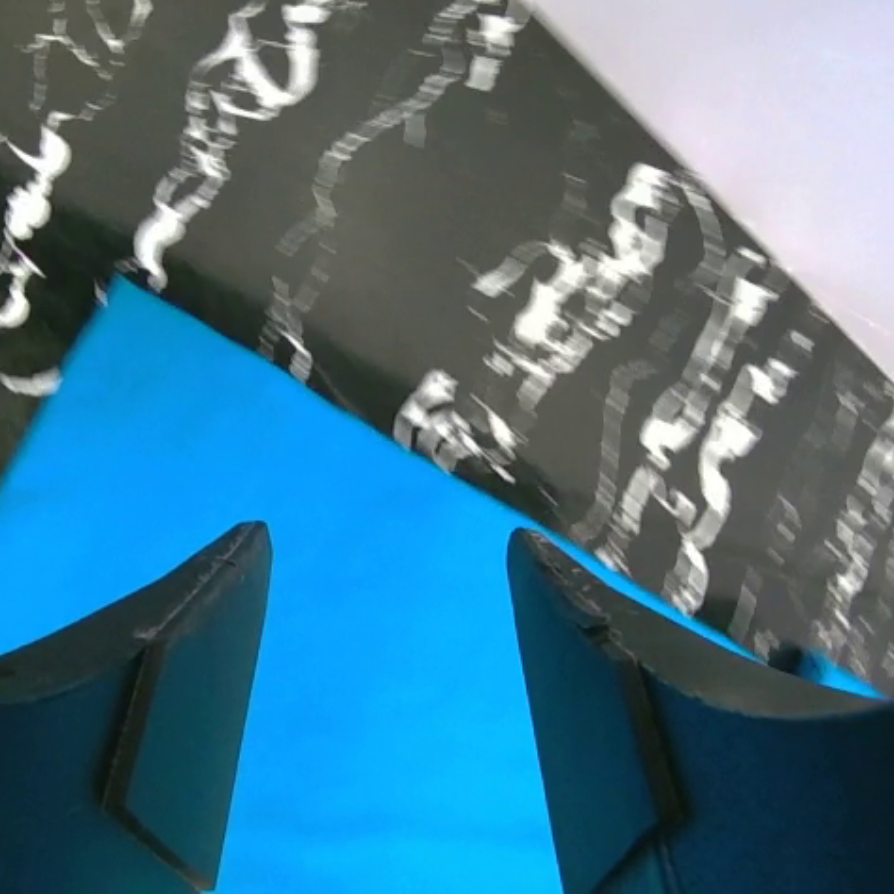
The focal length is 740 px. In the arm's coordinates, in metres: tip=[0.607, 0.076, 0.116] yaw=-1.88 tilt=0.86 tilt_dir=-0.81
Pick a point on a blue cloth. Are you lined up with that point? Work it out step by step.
Blue cloth: at (391, 779)
Where the gripper would land if lowered vertically: (241, 469)
Offset right in the picture ≈ 0.057 m
Offset up in the picture ≈ -0.126 m
Picture right, in the arm's axes = (cos(yaw), sin(yaw)) = (cos(-1.88), sin(-1.88)) = (-0.304, -0.953)
Picture up, in the arm's axes = (-sin(yaw), cos(yaw)) = (0.953, -0.304)
Move = offset right × picture right + offset up × picture up = 0.057 × (-0.304, -0.953) + (-0.126) × (0.953, -0.304) = (-0.137, -0.016) m
New position = tip + move = (0.607, 0.076) + (-0.137, -0.016) = (0.470, 0.060) m
Length of the move = √((-0.137)² + (-0.016)²) = 0.138 m
Lined up (within 0.02 m)? 0.138 ≥ 0.02, so no
